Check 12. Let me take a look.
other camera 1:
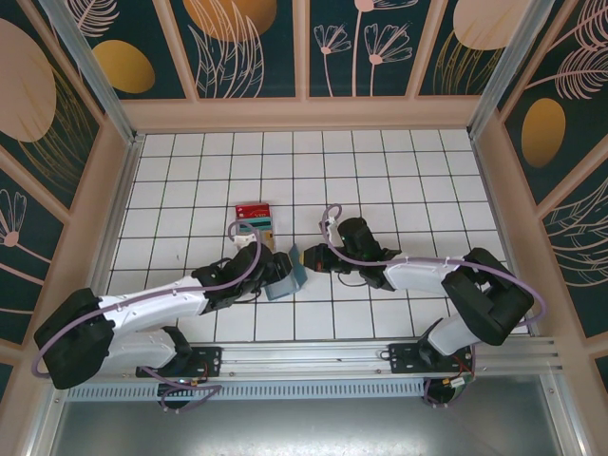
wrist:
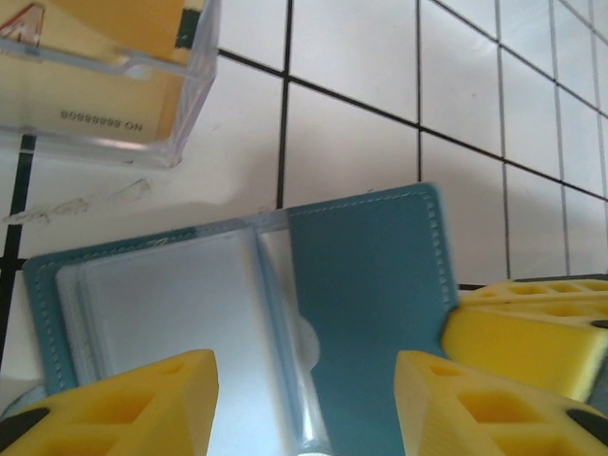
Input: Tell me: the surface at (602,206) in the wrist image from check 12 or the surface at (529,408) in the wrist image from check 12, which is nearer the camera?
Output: the surface at (529,408) in the wrist image from check 12
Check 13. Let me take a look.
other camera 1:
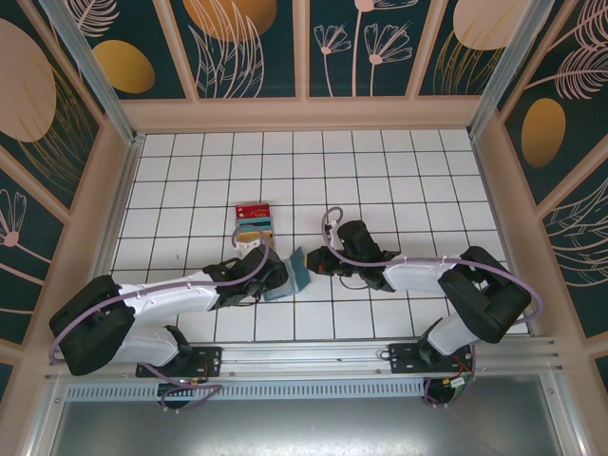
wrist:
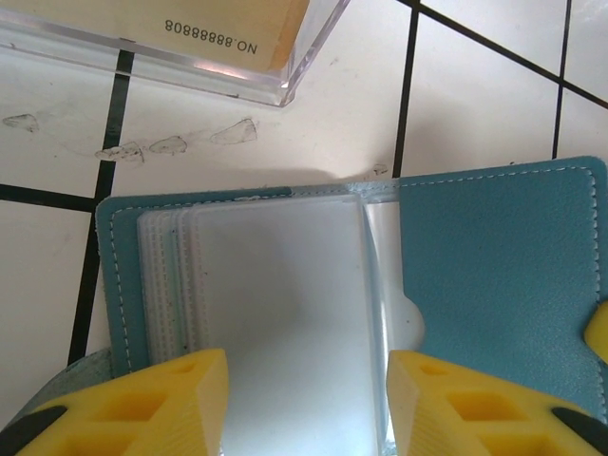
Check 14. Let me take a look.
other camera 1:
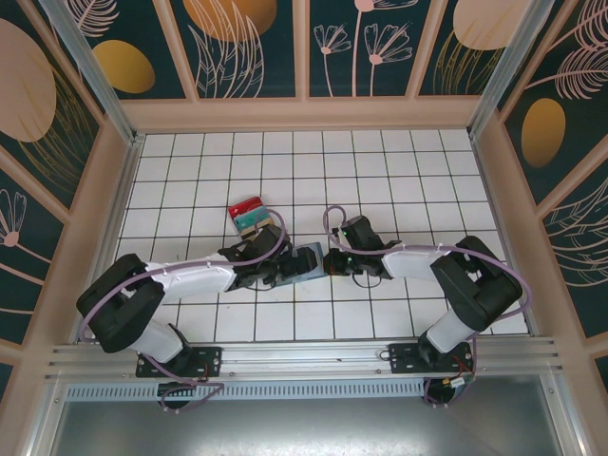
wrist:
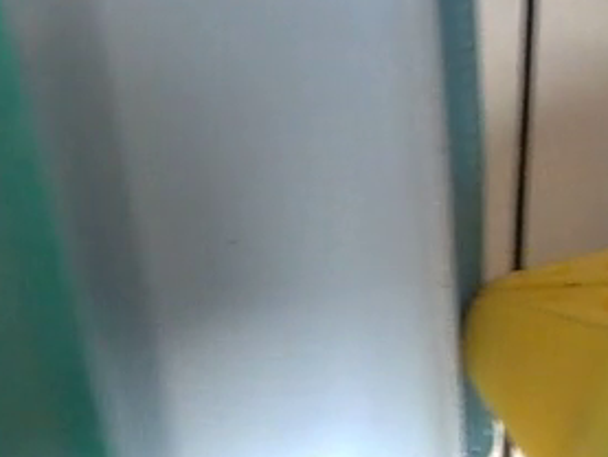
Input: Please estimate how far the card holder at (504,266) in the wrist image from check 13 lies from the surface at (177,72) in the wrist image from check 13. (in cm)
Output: 11.4 cm
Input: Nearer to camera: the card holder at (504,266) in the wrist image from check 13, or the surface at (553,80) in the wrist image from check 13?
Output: the card holder at (504,266) in the wrist image from check 13
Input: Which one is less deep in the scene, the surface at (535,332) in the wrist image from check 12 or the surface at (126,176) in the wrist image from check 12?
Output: the surface at (535,332) in the wrist image from check 12
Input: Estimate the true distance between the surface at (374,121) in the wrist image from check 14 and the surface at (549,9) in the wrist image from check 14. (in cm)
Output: 5.7 cm
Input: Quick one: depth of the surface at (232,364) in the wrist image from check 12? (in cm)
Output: 14.4 cm
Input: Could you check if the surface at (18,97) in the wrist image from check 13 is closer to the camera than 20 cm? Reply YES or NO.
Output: YES
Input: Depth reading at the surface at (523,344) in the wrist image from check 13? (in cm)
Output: 11.3 cm
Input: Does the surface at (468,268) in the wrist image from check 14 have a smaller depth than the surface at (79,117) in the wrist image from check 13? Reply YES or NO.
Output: NO
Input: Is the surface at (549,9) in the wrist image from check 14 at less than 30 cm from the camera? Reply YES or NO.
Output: YES
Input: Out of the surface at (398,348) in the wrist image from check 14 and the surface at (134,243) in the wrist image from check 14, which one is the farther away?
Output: the surface at (398,348) in the wrist image from check 14
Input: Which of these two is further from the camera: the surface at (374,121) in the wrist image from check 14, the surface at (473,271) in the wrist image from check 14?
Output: the surface at (473,271) in the wrist image from check 14
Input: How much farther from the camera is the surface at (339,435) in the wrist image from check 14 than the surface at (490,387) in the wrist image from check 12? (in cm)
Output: 6.5 cm
